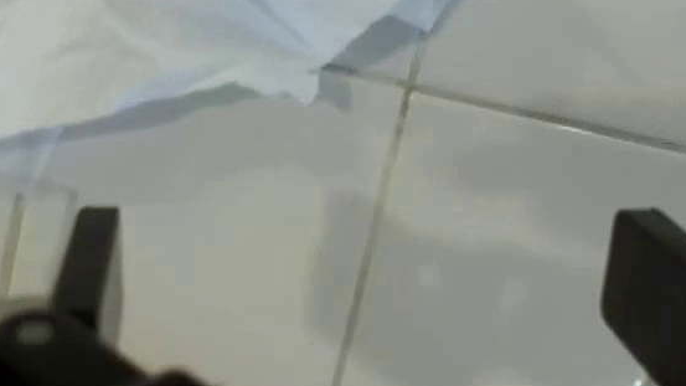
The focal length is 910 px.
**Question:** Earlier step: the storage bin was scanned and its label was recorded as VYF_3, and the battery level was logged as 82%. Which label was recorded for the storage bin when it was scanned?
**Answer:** The label recorded for the storage bin was VYF_3.

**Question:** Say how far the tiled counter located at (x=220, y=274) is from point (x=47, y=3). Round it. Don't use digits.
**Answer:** Ten centimetres

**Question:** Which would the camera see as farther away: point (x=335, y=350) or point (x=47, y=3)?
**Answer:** Point (x=335, y=350)

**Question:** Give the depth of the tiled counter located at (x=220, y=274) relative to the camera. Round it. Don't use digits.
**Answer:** Twenty-nine centimetres

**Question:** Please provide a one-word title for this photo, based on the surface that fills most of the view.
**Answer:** Tiles

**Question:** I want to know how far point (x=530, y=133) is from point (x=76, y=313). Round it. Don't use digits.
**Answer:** Twenty-two centimetres

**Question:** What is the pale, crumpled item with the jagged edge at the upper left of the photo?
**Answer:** It is a thin, wrinkled sheet of material, though whether it is paper, plastic or cloth is unclear.

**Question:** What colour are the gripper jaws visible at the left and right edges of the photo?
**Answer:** Black or very dark grey

